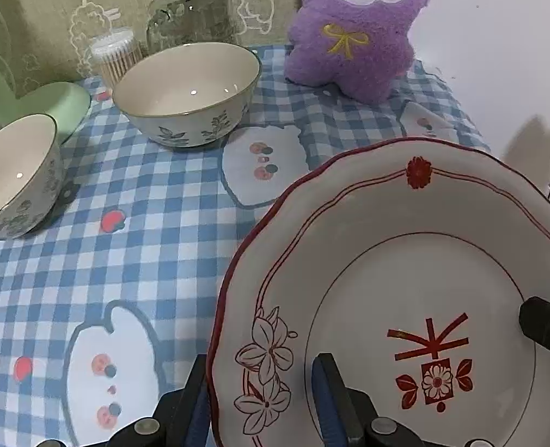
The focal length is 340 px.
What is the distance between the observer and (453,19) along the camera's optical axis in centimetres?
36.3

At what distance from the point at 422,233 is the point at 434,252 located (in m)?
0.01

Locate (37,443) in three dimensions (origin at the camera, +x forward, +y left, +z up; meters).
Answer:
(0.153, 0.170, -0.148)

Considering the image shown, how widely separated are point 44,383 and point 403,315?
0.783 ft

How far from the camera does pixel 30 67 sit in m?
0.35

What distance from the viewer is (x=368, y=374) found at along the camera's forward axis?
12.0cm

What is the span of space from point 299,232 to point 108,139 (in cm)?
28.5

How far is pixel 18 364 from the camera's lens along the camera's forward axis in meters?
0.18

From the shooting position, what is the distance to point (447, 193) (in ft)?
0.43

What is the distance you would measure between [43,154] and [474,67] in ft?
1.92

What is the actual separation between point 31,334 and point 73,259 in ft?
0.23

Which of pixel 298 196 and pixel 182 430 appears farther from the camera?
pixel 298 196

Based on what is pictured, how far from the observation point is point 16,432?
6.07 inches

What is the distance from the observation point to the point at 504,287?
0.13 metres

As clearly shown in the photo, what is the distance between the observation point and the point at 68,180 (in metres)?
0.29

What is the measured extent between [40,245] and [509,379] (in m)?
0.35

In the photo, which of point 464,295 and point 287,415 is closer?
point 287,415

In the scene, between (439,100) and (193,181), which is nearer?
(193,181)

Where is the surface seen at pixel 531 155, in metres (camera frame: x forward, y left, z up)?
(0.586, -0.578, 0.180)

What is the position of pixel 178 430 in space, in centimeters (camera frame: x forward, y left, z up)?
(6.9, 2.4, -5.1)

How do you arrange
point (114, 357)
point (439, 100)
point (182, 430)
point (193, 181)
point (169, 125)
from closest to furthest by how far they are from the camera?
point (182, 430)
point (114, 357)
point (169, 125)
point (193, 181)
point (439, 100)

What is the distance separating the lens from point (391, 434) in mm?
66

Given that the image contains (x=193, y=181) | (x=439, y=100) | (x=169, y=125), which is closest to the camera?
(x=169, y=125)
